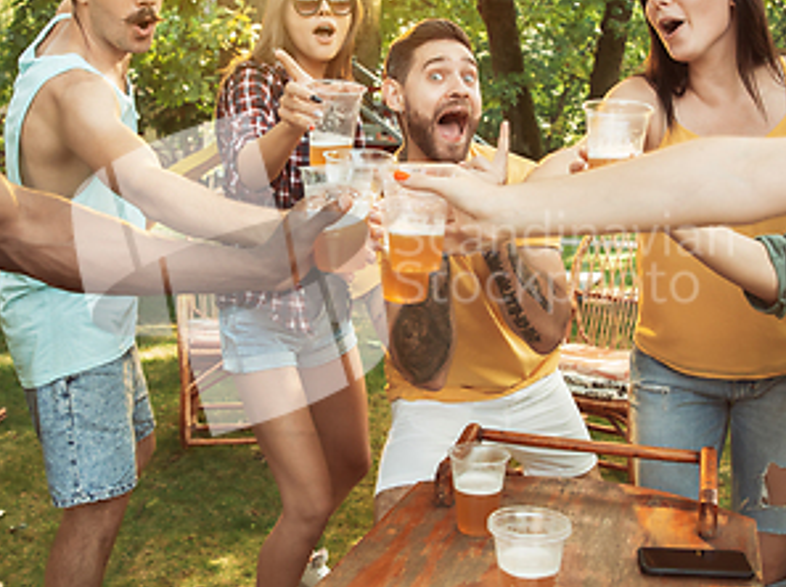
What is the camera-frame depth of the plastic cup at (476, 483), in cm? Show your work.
Edge pixels: (482, 443), (463, 533)
Actual size across the view ≈ 25.0 cm
Apparent size = √((482 - 463)² + (533 - 443)²) = 92 px
Focal length ≈ 840 px
Distance = focal length × actual size / apparent size = 840 × 25.0 / 92 = 228.3 cm
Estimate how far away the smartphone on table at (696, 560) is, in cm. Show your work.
Edge pixels: (637, 560), (750, 565)
Actual size across the view ≈ 27.2 cm
Apparent size = √((750 - 637)² + (565 - 560)²) = 113 px
Distance = focal length × actual size / apparent size = 840 × 27.2 / 113 = 202.2 cm
